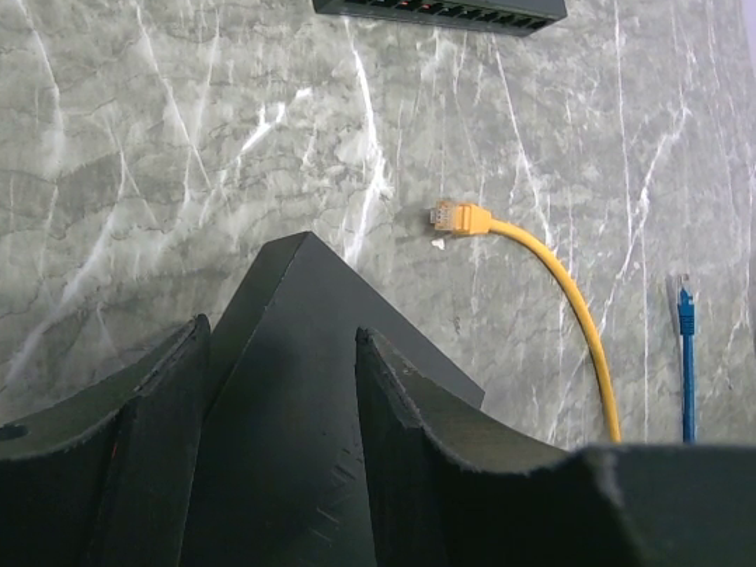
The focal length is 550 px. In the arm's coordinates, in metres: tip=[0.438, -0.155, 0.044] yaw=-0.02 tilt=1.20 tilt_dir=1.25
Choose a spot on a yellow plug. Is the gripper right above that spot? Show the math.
Yellow plug: pixel (455, 218)
Where the gripper would land: (270, 338)
Error right in the image ≈ 0.103 m
Error up in the image ≈ 0.060 m
Image right, in the arm's axes = (cos(yaw), sin(yaw)) = (cos(-0.02), sin(-0.02)) = (1.000, -0.020)
Image up, in the arm's axes = (-sin(yaw), cos(yaw)) = (0.020, 1.000)
Move = error right × image right + error up × image up = 0.103 × (1.000, -0.020) + 0.060 × (0.020, 1.000) = (0.104, 0.058) m
New position = tip + move = (0.438, -0.155) + (0.104, 0.058) = (0.542, -0.097) m
Length of the move = √(0.104² + 0.058²) = 0.119 m
Lined up (within 0.02 m)? 0.119 ≥ 0.02, so no
